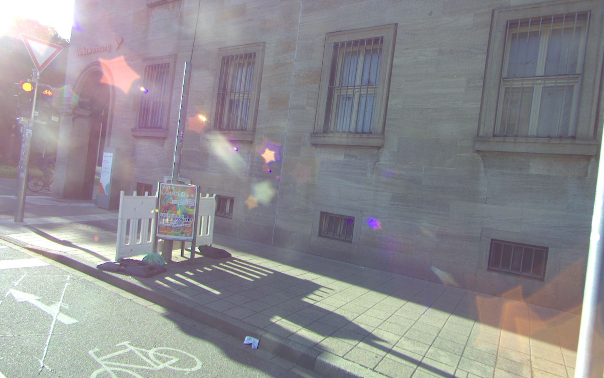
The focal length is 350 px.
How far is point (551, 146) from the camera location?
557 centimetres

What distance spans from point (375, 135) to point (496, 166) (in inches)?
88.9

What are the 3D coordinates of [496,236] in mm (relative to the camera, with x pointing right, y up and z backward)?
(3297, -772, -5967)

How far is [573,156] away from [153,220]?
669cm

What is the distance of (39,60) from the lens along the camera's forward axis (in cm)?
840

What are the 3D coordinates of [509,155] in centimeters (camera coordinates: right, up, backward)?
(347, 53, -590)

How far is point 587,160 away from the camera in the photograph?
5413 mm

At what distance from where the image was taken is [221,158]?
31.0 feet

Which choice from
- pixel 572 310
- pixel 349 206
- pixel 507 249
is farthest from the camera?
pixel 349 206

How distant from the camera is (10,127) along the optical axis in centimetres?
4059

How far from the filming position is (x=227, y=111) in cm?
982

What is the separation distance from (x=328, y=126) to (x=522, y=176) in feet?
12.8

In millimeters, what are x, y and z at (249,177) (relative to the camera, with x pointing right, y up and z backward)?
(-1300, 281, -8858)

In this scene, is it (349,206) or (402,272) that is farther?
(349,206)

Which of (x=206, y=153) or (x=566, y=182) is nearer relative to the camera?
(x=566, y=182)

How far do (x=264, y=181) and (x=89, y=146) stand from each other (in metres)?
9.79

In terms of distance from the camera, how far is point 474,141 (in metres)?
6.26

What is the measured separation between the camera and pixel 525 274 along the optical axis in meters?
5.78

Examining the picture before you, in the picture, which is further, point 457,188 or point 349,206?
point 349,206

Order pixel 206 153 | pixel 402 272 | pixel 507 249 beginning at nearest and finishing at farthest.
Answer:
1. pixel 507 249
2. pixel 402 272
3. pixel 206 153

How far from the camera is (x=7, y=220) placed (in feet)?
28.5

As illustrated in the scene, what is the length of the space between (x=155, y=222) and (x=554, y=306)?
6441mm

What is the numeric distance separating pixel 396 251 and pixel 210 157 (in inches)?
217
